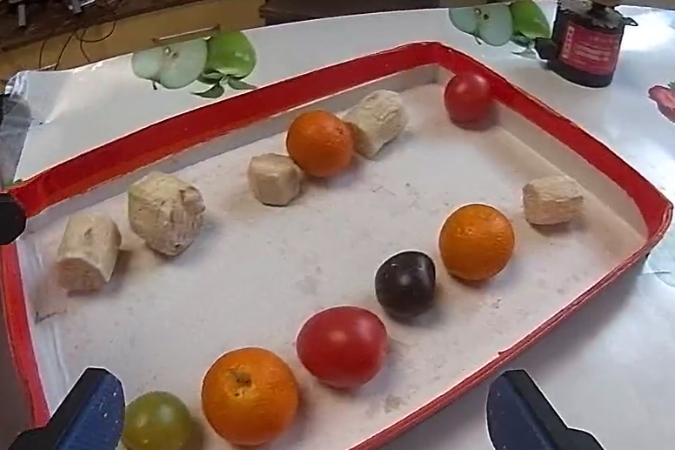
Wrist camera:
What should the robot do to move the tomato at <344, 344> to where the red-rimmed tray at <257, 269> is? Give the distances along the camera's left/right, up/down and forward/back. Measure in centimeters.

Left: 3.6 cm; up: 2.3 cm; forward: 5.8 cm.

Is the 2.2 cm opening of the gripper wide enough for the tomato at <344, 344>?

No.

